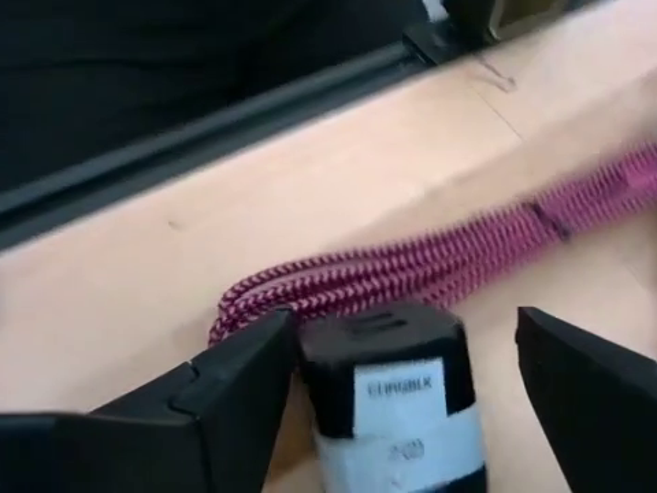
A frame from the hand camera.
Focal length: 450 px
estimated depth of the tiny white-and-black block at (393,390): 8cm
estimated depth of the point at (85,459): 4cm
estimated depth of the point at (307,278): 12cm
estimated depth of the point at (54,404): 11cm
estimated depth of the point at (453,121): 16cm
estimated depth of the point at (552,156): 16cm
